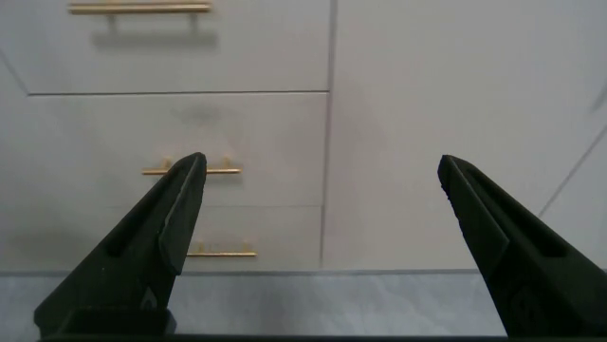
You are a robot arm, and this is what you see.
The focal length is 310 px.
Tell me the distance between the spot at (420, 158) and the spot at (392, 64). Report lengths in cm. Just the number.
15.8

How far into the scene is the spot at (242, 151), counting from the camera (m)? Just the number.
0.448

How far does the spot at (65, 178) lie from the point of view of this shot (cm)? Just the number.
49.8

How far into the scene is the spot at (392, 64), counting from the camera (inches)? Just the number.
14.0

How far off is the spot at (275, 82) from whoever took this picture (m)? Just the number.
0.373

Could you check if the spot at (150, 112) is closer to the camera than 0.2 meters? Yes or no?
no

